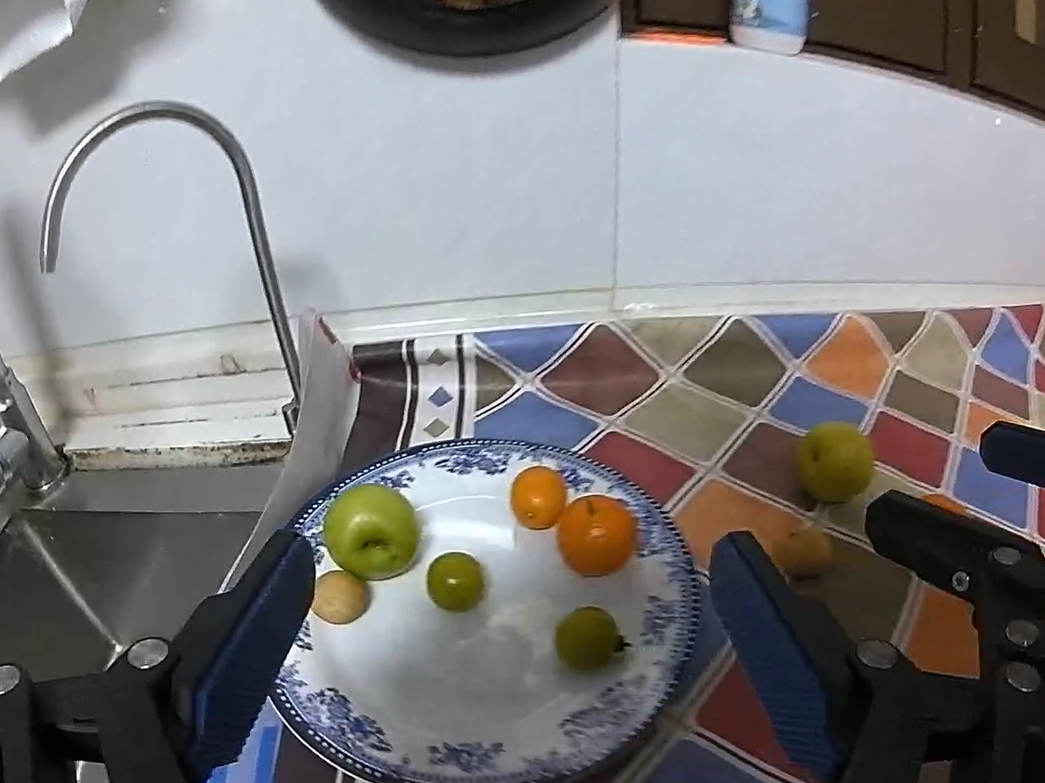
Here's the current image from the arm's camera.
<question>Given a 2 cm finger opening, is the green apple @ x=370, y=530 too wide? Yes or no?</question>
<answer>Yes</answer>
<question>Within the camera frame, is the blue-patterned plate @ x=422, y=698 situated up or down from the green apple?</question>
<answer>Down</answer>
